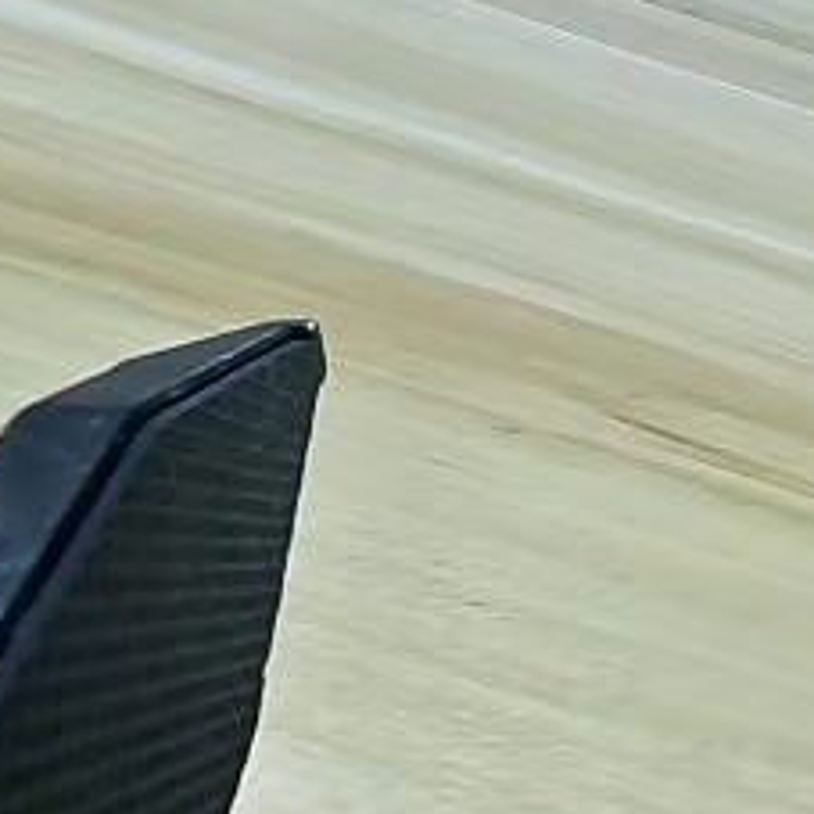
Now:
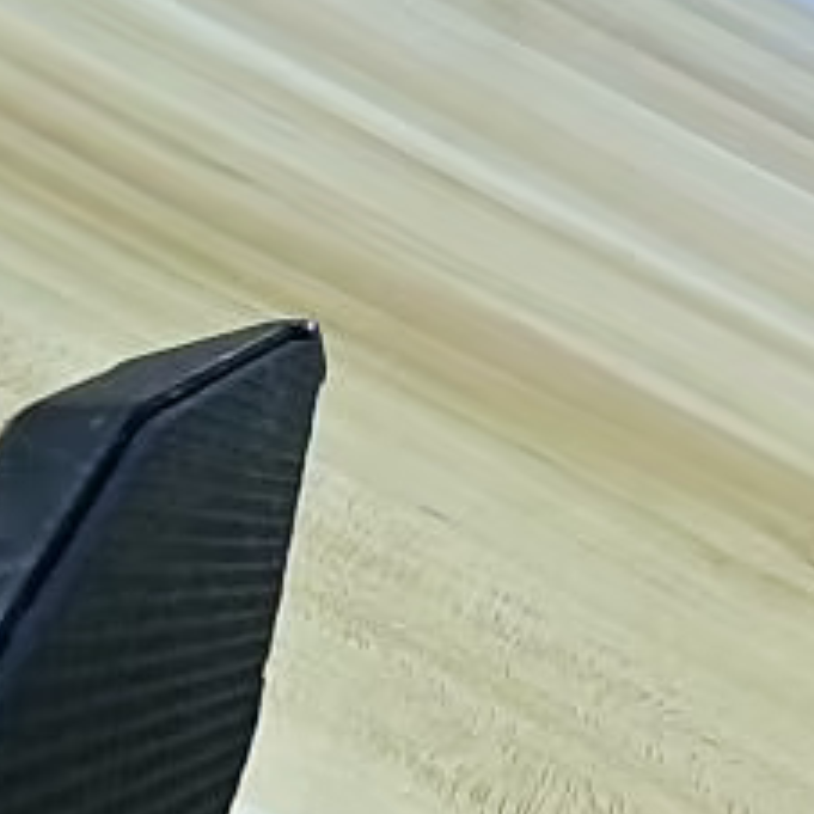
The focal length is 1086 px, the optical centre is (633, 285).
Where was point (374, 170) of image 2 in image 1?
[192, 125]
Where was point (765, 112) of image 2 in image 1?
[655, 17]
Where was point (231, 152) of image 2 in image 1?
[30, 127]
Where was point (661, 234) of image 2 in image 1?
[515, 151]
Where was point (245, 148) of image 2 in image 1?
[46, 121]
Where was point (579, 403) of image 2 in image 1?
[401, 329]
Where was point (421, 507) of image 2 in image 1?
hidden
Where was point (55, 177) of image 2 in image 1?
out of view
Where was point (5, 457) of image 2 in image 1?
on the gripper
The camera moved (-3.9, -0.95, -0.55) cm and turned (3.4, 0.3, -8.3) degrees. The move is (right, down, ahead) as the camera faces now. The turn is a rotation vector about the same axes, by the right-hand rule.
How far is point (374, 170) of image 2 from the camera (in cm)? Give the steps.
Match in image 1: (192, 125)
Lens distortion: small
With the camera's turn undone = (192, 125) rotated by (-3.4, -0.3, 8.3) degrees = (212, 128)
Parallax in x = 212 − 374 = -162 px
Pixels from centre = 212 − 633 = -421 px
Depth = (focal length × move right − pixels from centre × move ahead) ÷ parallax = (1086 × (-3.9) − (-421) × (-0.55)) ÷ (-162) = (-4235.4 − 231.55) ÷ (-162) = -4466.95 ÷ (-162) = 27.6 cm
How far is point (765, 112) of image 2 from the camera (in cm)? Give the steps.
Match in image 1: (655, 17)
Lens distortion: small
With the camera's turn undone = (655, 17) rotated by (-3.4, -0.3, 8.3) degrees = (682, 90)
Parallax in x = 682 − 765 = -83 px
Pixels from centre = 682 − 633 = 49 px
Depth = (focal length × move right − pixels from centre × move ahead) ÷ parallax = (1086 × (-3.9) − 49 × (-0.55)) ÷ (-83) = (-4235.4 − (-26.95)) ÷ (-83) = -4208.45 ÷ (-83) = 50.7 cm
